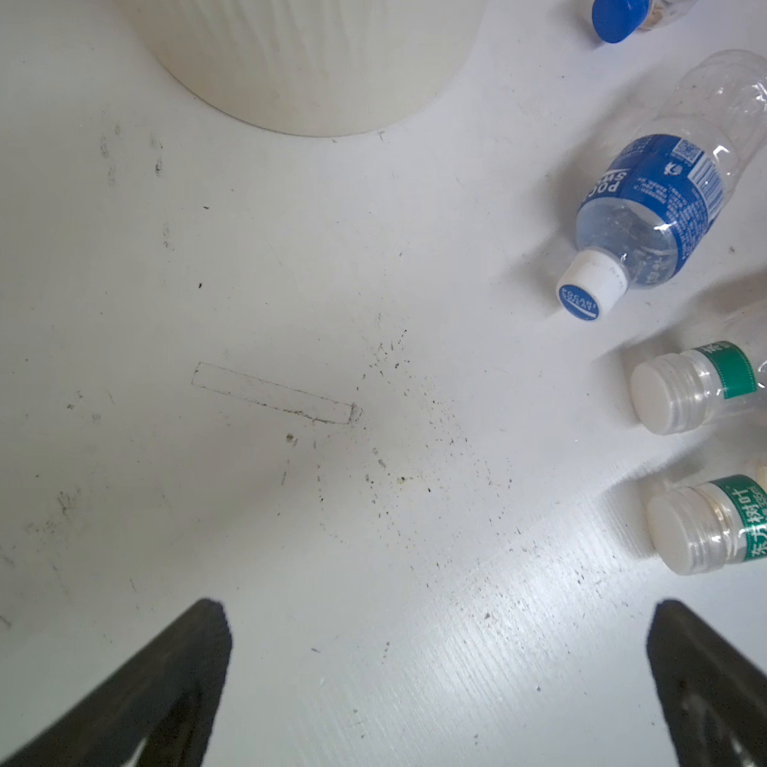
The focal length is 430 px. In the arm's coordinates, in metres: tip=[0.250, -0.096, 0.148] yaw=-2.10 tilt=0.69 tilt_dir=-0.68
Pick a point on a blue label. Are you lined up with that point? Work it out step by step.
Blue label: at (663, 174)
Spot straight below the gripper: (402, 543)
Gap right in the picture ≈ 0.121 m
Gap up in the picture ≈ 0.167 m
Picture right, in the arm's axes = (cos(yaw), sin(yaw)) = (cos(-2.10), sin(-2.10)) = (-0.505, -0.863)
Picture up, in the arm's axes = (-sin(yaw), cos(yaw)) = (0.863, -0.505)
Move = gap right * picture right + gap up * picture up = 0.121 * (-0.505, -0.863) + 0.167 * (0.863, -0.505) = (0.083, -0.189) m
Goal = tip + move = (0.250, -0.096) + (0.083, -0.189) = (0.333, -0.285) m
Distance to move = sqrt(0.083^2 + (-0.189)^2) = 0.206 m
Lined up (within 0.02 m)? 0.206 >= 0.02, so no
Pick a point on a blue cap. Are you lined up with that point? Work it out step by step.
Blue cap: at (611, 18)
Spot straight below the gripper: (402, 543)
Gap right in the picture ≈ 0.123 m
Gap up in the picture ≈ 0.293 m
Picture right, in the arm's axes = (cos(yaw), sin(yaw)) = (cos(-2.10), sin(-2.10)) = (-0.505, -0.863)
Picture up, in the arm's axes = (-sin(yaw), cos(yaw)) = (0.863, -0.505)
Move = gap right * picture right + gap up * picture up = 0.123 * (-0.505, -0.863) + 0.293 * (0.863, -0.505) = (0.191, -0.254) m
Goal = tip + move = (0.250, -0.096) + (0.191, -0.254) = (0.441, -0.350) m
Distance to move = sqrt(0.191^2 + (-0.254)^2) = 0.318 m
Lined up (within 0.02 m)? 0.318 >= 0.02, so no
